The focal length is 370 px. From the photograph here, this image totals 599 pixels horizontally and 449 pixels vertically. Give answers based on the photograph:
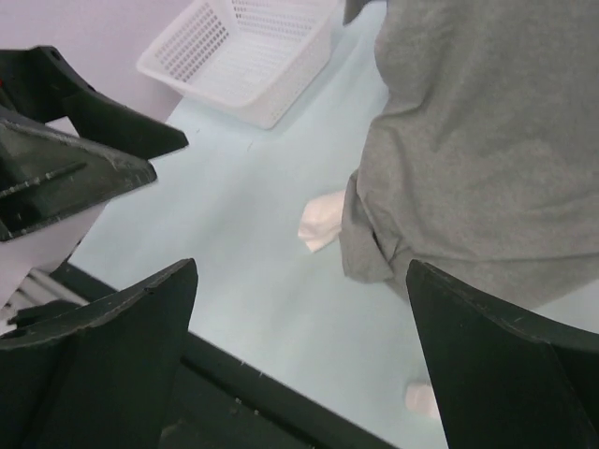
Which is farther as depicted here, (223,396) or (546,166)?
(223,396)

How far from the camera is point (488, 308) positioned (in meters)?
0.092

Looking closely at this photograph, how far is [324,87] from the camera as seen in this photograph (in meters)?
0.644

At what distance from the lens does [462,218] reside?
415 millimetres

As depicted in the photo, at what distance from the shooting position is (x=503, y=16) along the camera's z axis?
1.066 feet

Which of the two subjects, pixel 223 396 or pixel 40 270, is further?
pixel 40 270

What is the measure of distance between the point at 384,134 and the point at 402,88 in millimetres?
69

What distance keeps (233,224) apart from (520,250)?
38.8 cm

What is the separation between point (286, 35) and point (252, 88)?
0.441 ft

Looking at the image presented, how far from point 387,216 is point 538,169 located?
16.6 cm

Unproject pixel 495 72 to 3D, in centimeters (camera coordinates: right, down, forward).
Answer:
(18.9, -15.3, 35.7)

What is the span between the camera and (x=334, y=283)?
1.541 ft

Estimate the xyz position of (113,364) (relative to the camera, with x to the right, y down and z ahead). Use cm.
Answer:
(-4.5, 3.2, 8.5)

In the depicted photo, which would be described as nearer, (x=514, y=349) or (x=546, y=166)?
(x=514, y=349)

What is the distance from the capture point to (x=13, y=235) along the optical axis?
19.2cm

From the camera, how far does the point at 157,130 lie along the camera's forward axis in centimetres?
28.6

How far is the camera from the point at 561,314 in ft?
1.219

